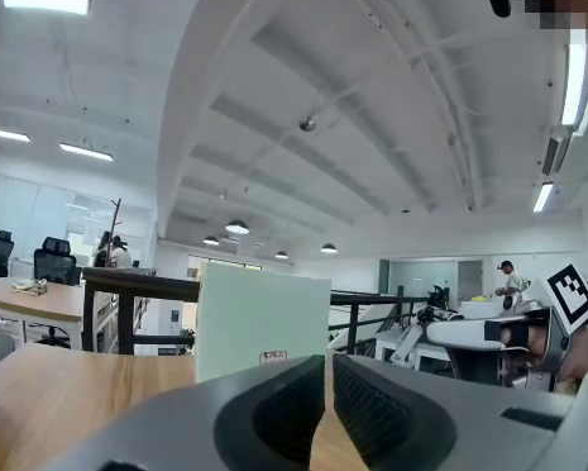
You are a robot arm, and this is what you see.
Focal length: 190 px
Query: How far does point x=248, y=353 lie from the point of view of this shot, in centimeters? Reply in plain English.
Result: Point x=248, y=353 sits 29.1 cm from the camera.
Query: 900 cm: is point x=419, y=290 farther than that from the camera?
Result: no
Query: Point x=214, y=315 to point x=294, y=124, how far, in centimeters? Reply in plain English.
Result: In the real scene, point x=214, y=315 and point x=294, y=124 are separated by 380.0 cm, point to point.
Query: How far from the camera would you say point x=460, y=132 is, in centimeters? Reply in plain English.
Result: From where the picture was taken, point x=460, y=132 is about 210.1 cm away.
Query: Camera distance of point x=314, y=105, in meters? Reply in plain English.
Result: Looking through the camera, point x=314, y=105 is about 2.845 m away.
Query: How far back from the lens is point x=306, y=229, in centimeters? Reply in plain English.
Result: Point x=306, y=229 is at a depth of 782.5 cm.
